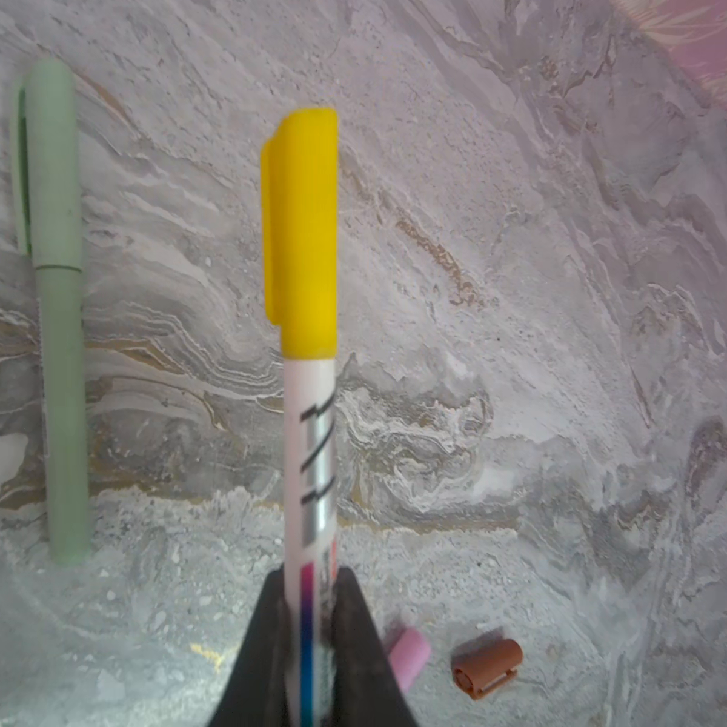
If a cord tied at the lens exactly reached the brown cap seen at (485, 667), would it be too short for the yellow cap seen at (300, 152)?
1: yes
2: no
2
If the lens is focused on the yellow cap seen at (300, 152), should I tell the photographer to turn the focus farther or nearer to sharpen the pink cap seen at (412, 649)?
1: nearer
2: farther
2
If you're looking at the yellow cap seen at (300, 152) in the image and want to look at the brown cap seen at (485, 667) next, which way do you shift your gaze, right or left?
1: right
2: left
1
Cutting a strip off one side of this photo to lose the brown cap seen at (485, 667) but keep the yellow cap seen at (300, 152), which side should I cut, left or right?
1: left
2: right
2
